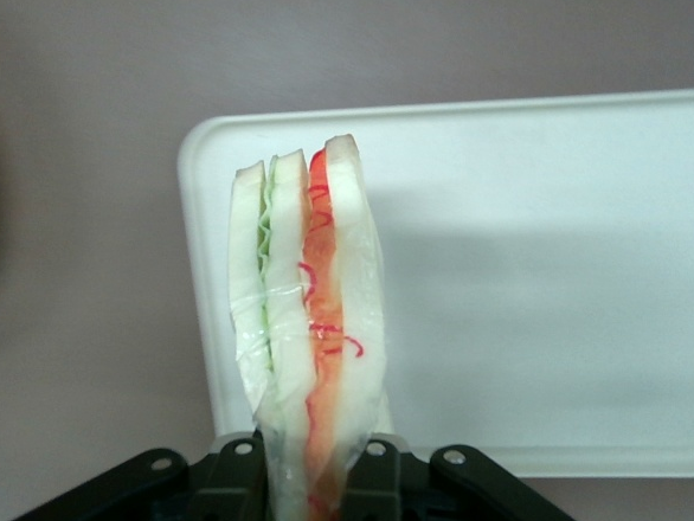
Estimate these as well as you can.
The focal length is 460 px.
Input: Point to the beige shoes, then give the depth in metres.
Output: not in the image
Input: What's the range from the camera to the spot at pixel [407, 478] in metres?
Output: 0.108 m
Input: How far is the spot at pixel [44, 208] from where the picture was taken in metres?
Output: 0.326 m
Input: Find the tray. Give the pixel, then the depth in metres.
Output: [537, 283], 0.308 m
